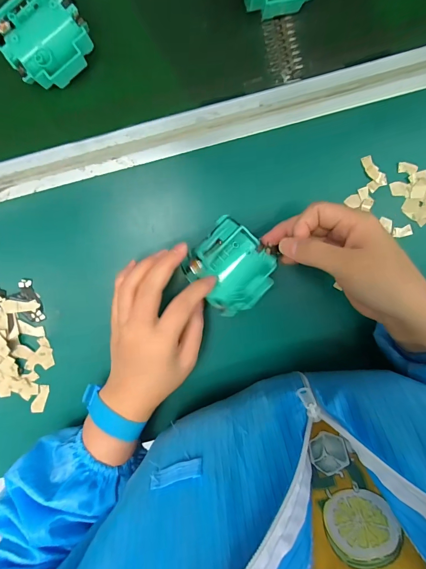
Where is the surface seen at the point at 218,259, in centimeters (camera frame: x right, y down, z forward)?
(0.6, -2.4, 30.9)

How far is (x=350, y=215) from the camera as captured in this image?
26.3cm

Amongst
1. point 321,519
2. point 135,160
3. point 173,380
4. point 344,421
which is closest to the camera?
point 321,519

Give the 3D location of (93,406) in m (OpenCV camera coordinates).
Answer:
(-0.118, 0.120, 0.319)

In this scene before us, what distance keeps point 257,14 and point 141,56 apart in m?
0.119

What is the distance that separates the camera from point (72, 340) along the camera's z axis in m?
0.365

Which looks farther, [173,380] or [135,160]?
[135,160]

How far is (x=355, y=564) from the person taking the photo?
17.4 centimetres

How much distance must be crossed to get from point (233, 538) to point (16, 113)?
430 mm

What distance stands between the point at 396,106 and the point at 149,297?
30.6 centimetres

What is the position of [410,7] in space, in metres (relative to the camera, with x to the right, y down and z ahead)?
(0.188, -0.264, 0.309)

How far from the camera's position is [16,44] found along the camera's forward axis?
0.279m

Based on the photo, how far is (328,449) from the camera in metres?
0.224

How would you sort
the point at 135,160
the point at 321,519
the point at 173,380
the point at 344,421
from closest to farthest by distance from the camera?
the point at 321,519 → the point at 344,421 → the point at 173,380 → the point at 135,160

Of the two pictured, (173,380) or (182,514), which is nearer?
(182,514)

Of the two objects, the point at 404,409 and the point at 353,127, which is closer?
the point at 404,409

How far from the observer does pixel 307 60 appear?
31.3cm

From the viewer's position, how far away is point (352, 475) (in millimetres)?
207

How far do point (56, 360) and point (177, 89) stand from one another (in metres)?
0.322

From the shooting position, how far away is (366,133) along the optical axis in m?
0.327

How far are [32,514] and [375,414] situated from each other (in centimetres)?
29.7

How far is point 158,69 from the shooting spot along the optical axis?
13.04 inches

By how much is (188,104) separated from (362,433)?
0.340m
